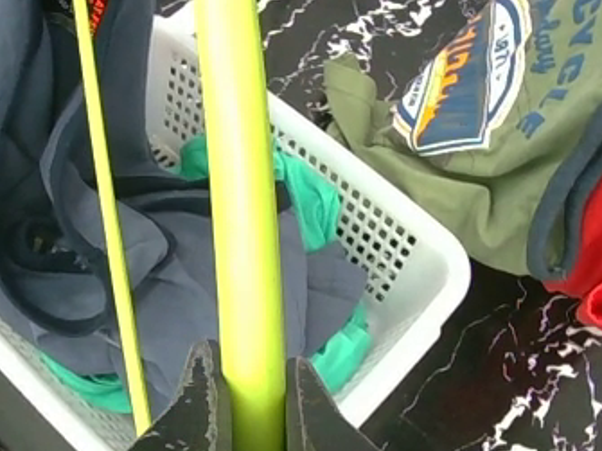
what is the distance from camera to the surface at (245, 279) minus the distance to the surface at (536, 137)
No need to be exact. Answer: -0.34 metres
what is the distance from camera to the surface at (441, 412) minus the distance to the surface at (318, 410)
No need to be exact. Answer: 0.42 metres
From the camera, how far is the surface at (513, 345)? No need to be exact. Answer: 0.55 metres
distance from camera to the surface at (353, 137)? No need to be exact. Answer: 0.60 metres
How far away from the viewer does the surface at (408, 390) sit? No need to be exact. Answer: 0.53 metres
